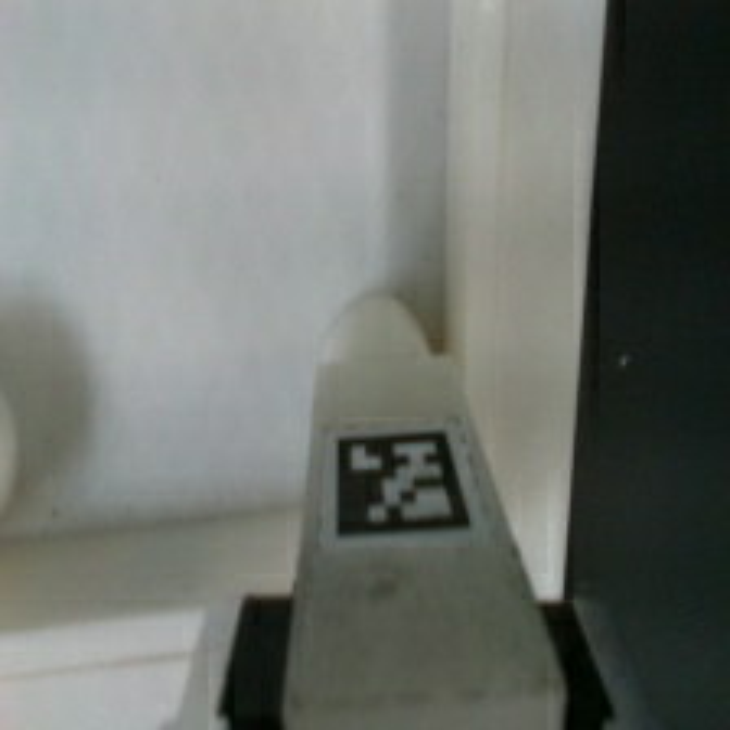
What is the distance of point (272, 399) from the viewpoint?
145mm

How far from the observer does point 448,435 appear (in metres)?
0.09

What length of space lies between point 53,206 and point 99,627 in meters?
0.06

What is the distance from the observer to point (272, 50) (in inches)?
5.07

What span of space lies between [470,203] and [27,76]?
0.352 ft

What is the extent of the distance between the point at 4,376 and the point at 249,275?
2.62 inches

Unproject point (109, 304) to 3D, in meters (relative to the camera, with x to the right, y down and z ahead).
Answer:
(-0.069, -0.008, 0.136)

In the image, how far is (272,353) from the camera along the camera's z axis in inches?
5.63

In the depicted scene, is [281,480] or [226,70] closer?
[226,70]

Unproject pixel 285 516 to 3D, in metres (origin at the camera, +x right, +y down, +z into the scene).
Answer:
(-0.025, 0.026, 0.150)

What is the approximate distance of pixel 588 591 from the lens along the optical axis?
171 mm

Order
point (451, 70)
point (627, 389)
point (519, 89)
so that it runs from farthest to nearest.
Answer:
point (627, 389)
point (451, 70)
point (519, 89)

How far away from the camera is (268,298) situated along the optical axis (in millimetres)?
140

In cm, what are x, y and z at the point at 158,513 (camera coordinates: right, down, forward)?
(-6.1, 2.5, 14.8)

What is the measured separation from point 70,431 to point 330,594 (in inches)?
4.34

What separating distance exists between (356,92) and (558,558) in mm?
85

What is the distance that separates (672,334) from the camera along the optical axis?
0.16 m

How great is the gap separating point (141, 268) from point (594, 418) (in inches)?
5.24

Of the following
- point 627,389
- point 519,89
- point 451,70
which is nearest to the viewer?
point 519,89

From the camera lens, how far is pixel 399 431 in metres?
0.09

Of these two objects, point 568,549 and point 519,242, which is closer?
point 519,242

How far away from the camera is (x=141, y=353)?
0.458ft

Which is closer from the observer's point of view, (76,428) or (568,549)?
(76,428)
